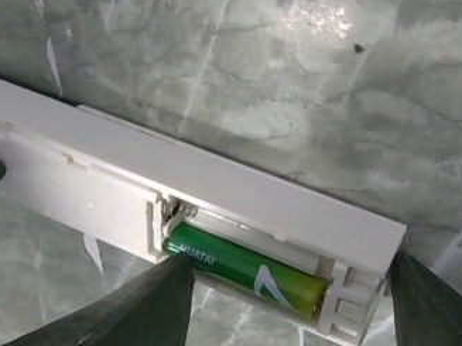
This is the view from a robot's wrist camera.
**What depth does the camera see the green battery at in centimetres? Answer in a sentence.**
In this image, the depth of the green battery is roughly 13.9 cm.

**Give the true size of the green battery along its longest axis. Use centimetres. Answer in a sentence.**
The physical length of the green battery comes to roughly 4.3 cm.

